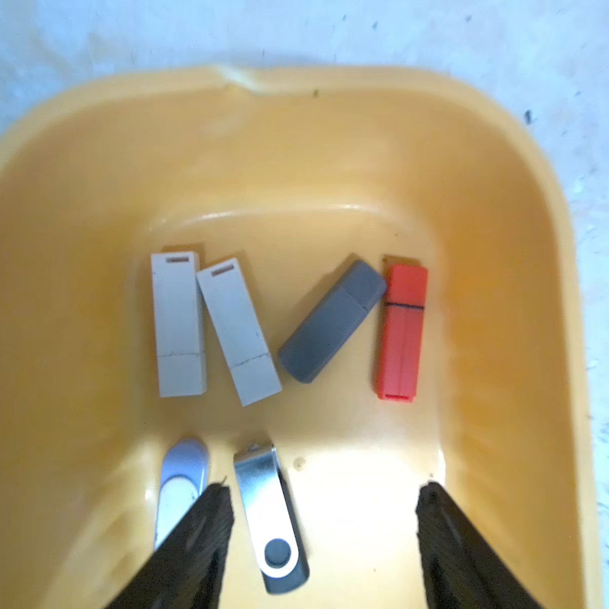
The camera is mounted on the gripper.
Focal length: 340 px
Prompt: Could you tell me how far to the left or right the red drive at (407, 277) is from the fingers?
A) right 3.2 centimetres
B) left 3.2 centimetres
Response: A

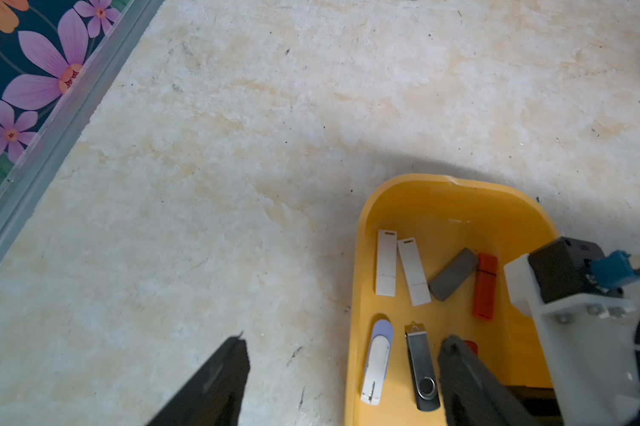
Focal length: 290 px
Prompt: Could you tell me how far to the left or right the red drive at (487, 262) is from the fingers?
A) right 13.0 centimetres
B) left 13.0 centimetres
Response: A

